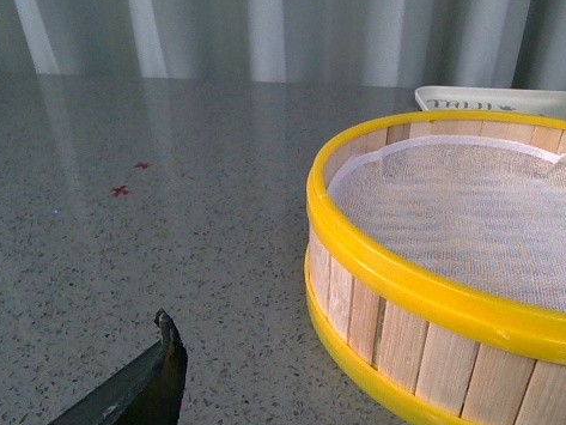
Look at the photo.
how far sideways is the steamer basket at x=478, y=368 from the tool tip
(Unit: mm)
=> Right 38 mm
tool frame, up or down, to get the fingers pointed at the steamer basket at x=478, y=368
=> Down
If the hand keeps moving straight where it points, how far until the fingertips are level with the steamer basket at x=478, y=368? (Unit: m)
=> Approximately 0.041 m
